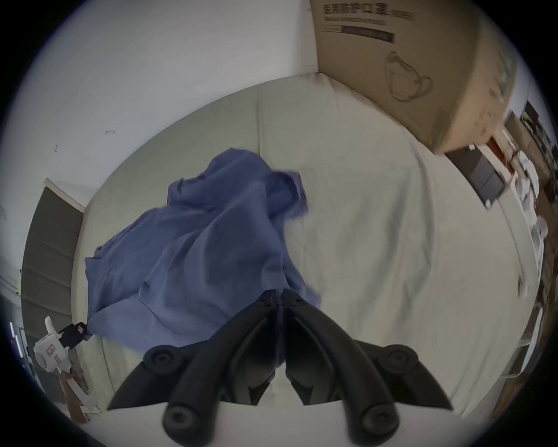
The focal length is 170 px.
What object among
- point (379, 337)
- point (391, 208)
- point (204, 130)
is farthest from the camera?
point (204, 130)

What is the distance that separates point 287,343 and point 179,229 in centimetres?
22.6

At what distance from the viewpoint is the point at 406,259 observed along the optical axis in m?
0.164

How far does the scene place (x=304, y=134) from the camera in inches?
11.42

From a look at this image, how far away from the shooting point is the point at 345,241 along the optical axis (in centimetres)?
19.1

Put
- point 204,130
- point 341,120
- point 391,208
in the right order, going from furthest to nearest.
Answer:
point 204,130 → point 341,120 → point 391,208

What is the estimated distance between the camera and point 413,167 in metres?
0.216

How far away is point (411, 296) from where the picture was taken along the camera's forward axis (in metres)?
0.144

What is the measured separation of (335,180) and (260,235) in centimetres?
13.7

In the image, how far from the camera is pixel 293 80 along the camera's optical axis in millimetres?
453

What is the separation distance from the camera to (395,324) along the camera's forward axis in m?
0.136

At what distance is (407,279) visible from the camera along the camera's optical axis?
15.4 cm

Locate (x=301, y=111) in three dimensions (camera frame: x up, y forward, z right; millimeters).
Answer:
(267, 333, 53)

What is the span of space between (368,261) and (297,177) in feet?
0.499

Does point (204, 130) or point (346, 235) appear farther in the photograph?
point (204, 130)

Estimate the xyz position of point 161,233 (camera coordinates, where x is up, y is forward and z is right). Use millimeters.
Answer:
(-16, 233, -198)

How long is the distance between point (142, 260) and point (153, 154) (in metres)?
0.391

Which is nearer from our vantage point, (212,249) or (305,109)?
(212,249)

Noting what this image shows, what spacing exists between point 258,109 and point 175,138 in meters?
0.279

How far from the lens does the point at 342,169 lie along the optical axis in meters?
0.238

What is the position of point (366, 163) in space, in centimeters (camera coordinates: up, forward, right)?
(9.8, 23.5, 14.4)

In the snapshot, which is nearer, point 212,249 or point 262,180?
point 212,249

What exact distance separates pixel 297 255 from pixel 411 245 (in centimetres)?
15.3
